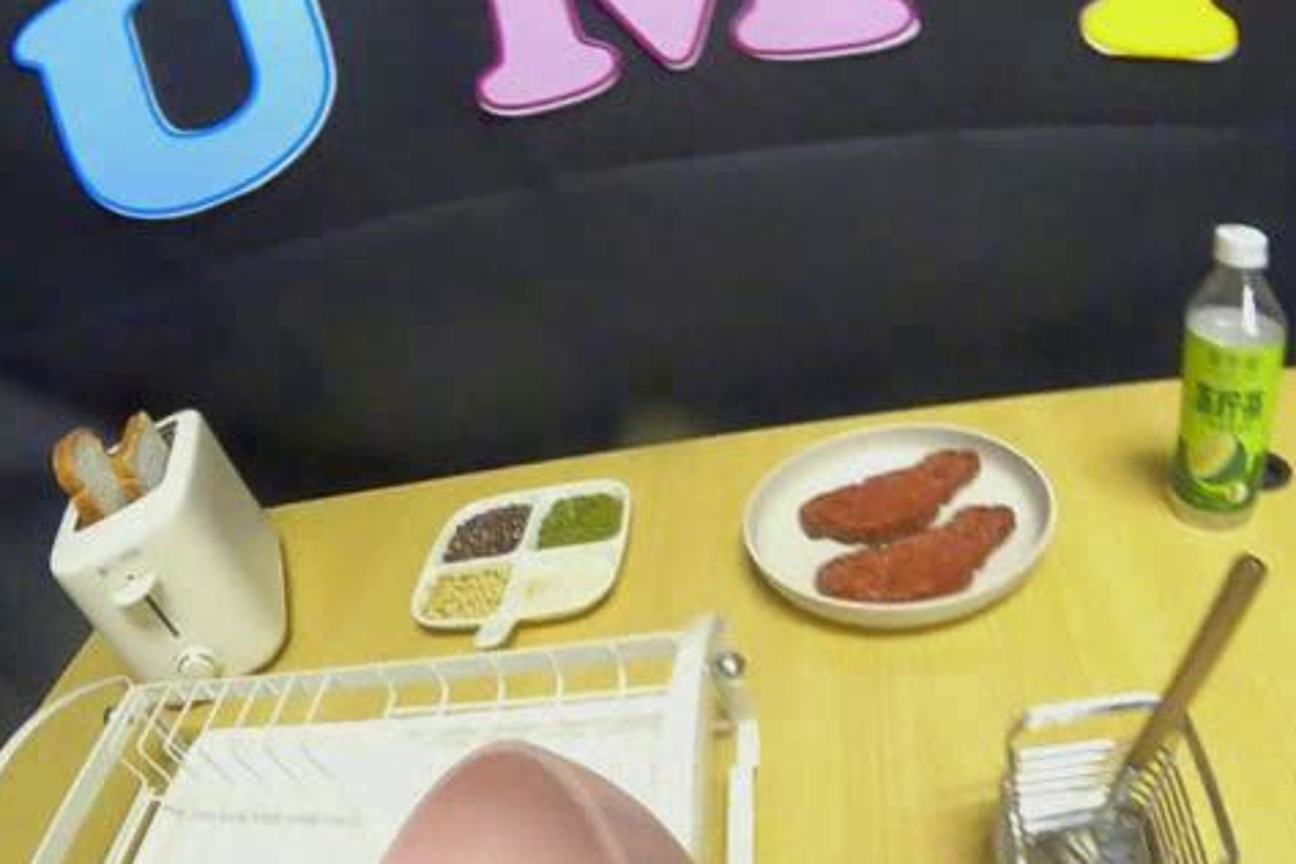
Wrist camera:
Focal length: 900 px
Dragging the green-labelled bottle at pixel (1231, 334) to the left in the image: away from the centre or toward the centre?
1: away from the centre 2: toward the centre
2

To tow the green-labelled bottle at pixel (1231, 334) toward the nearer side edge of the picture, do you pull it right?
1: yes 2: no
1

